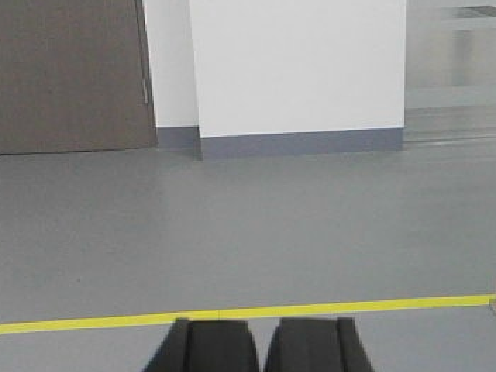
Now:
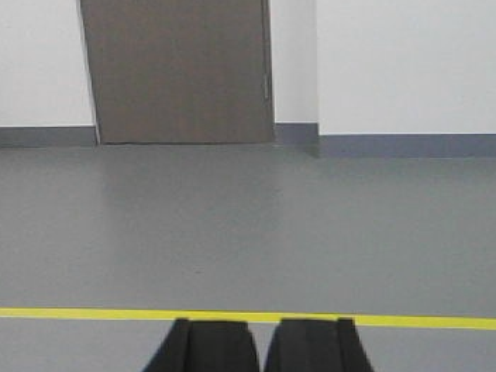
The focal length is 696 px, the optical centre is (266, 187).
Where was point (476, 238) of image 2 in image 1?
[350, 228]
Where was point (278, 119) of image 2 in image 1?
[159, 123]
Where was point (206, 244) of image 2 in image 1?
[87, 251]
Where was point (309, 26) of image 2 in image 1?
[185, 30]
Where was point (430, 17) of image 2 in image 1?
[300, 20]
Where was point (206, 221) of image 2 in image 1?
[87, 229]
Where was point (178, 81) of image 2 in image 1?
[54, 89]
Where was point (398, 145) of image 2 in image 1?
[277, 145]
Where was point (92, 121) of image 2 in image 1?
out of view
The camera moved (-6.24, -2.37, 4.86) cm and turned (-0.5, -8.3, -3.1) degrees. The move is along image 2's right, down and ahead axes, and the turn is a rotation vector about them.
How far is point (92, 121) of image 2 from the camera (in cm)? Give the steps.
Same point in image 1: out of view, so can't triangulate
Depth by eye: about 361.6 cm
